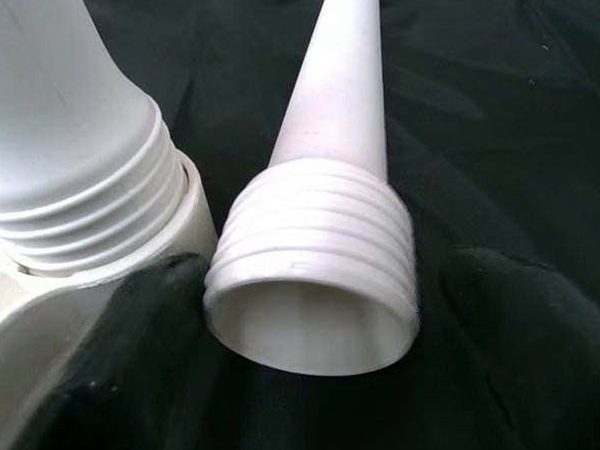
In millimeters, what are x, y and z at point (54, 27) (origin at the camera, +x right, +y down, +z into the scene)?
(-42, -34, 68)

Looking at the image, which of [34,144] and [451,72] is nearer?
[34,144]

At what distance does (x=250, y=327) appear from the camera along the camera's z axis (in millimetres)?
98

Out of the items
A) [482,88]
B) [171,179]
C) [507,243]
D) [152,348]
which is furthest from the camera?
[482,88]

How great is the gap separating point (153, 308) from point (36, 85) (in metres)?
0.043

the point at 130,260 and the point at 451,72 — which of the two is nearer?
the point at 130,260

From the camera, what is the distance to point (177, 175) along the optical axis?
0.319ft

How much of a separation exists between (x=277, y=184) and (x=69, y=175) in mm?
40

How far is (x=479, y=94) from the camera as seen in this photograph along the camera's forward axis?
0.611ft

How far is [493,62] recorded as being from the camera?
0.203 meters

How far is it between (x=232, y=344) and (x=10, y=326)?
0.146 feet

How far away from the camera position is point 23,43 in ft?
0.210

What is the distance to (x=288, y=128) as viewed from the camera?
120 mm

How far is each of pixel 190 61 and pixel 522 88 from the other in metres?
0.163

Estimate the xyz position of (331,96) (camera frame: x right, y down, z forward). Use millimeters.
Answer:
(10, -42, 131)

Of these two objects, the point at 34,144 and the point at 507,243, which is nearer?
the point at 34,144

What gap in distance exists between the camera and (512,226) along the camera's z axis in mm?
134

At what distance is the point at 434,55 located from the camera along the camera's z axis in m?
0.211

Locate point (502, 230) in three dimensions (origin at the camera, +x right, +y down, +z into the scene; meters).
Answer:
(0.066, 0.002, 0.133)

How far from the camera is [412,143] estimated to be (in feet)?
0.539

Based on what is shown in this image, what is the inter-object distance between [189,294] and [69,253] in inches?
1.05

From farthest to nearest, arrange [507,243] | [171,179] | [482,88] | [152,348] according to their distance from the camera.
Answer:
[482,88]
[507,243]
[171,179]
[152,348]

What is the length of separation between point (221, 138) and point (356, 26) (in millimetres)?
71
